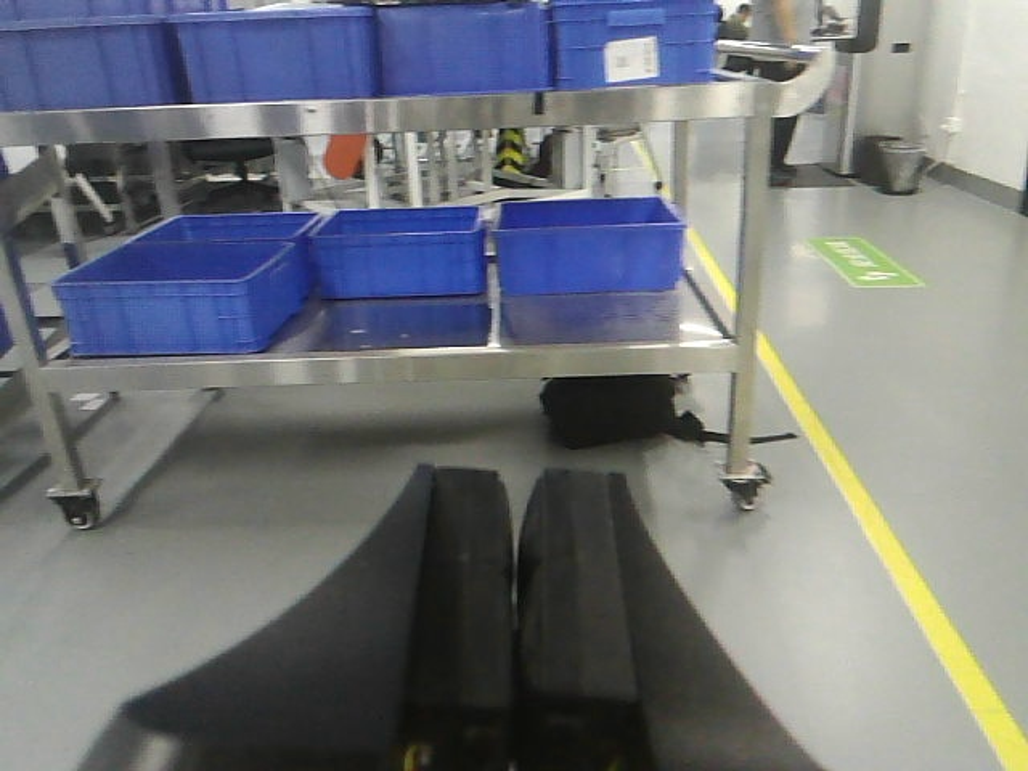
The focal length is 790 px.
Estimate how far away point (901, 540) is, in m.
1.63
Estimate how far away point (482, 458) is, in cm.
198.3
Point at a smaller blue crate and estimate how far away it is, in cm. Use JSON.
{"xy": [373, 252], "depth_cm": 194.5}
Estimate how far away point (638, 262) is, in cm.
191.9
